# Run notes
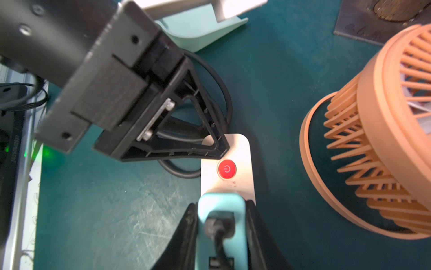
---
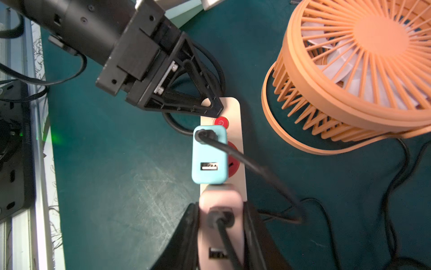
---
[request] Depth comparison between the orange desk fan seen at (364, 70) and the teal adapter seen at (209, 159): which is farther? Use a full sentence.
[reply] Between the teal adapter seen at (209, 159) and the orange desk fan seen at (364, 70), the one that lies farther from the camera is the orange desk fan.
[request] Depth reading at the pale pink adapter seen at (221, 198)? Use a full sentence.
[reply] In this image, the depth of the pale pink adapter seen at (221, 198) is roughly 76 mm.
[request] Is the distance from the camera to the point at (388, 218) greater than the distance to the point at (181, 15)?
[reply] Nope.
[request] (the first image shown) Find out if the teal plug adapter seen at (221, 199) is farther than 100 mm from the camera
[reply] Nope.
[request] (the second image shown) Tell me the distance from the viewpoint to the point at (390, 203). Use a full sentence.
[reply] The z-distance from the camera to the point at (390, 203) is 164 mm.
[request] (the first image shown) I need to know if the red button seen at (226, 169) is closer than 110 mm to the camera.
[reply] Nope.
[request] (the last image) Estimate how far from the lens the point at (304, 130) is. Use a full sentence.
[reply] The point at (304, 130) is at a depth of 195 mm.
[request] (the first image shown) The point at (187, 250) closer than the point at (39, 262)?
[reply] Yep.
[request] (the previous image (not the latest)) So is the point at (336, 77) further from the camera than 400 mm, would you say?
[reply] Nope.
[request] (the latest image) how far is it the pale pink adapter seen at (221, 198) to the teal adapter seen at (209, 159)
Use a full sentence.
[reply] Measured in 3D, the distance from the pale pink adapter seen at (221, 198) to the teal adapter seen at (209, 159) is 23 mm.
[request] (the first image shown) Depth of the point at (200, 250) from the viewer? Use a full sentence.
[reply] The depth of the point at (200, 250) is 77 mm.
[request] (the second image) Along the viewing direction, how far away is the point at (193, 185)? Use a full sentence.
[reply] In camera coordinates, the point at (193, 185) has a depth of 186 mm.
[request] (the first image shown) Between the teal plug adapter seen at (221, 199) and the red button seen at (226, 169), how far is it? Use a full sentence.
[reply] In the real scene, the red button seen at (226, 169) and the teal plug adapter seen at (221, 199) are separated by 55 mm, point to point.
